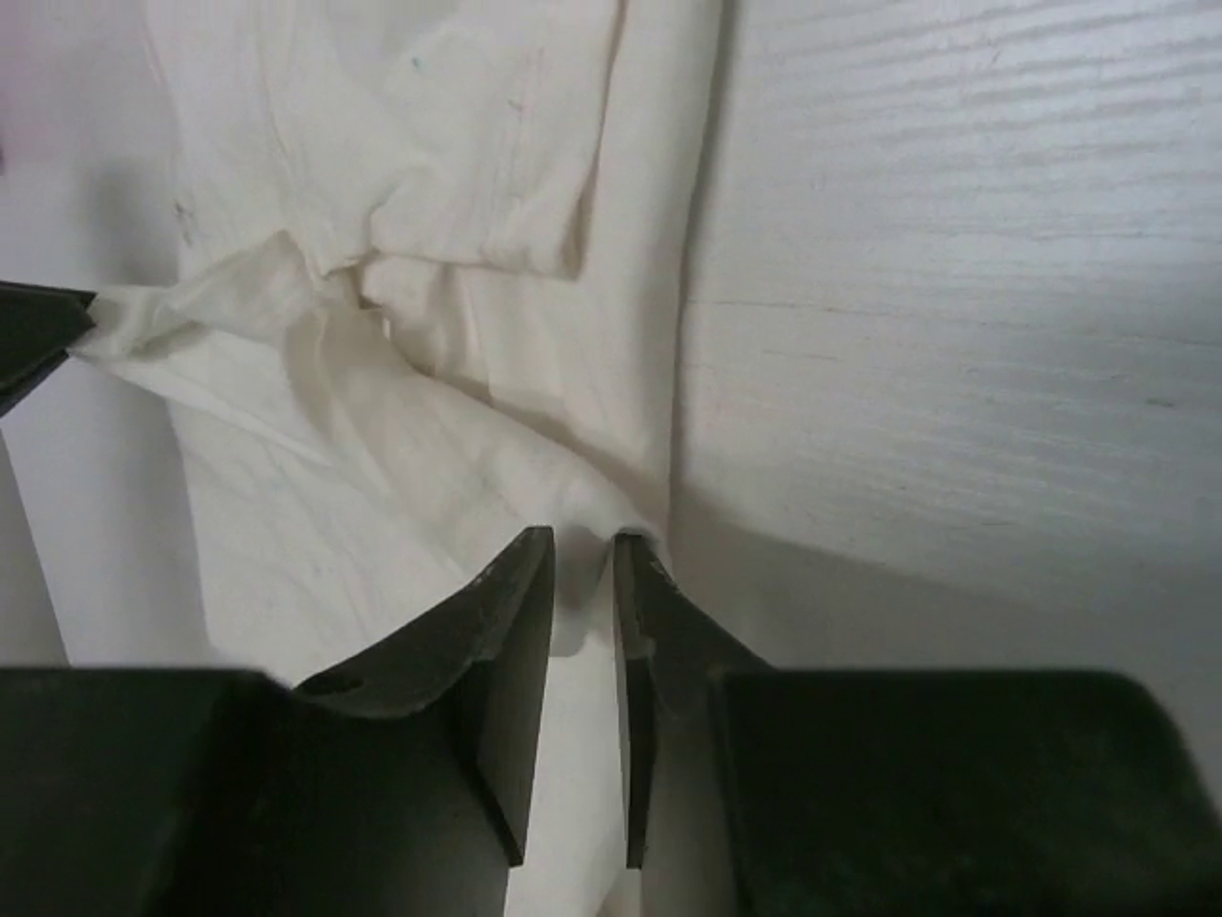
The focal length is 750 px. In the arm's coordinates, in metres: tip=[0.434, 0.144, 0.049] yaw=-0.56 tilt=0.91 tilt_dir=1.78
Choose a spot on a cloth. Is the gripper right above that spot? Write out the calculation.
Cloth: at (409, 344)
Spot straight below the gripper: (657, 521)
Gap right in the image ≈ -0.084 m
Gap up in the image ≈ 0.032 m
Image right, in the arm's axes = (cos(yaw), sin(yaw)) = (cos(-0.56), sin(-0.56)) = (0.847, -0.531)
Image up, in the arm's axes = (-sin(yaw), cos(yaw)) = (0.531, 0.847)
Move = gap right × image right + gap up × image up = -0.084 × (0.847, -0.531) + 0.032 × (0.531, 0.847) = (-0.054, 0.072) m
Target = tip + move = (0.434, 0.144) + (-0.054, 0.072) = (0.380, 0.216) m
Length of the move = √((-0.054)² + 0.072²) = 0.090 m
Lined up (within 0.02 m)? 0.090 ≥ 0.02, so no
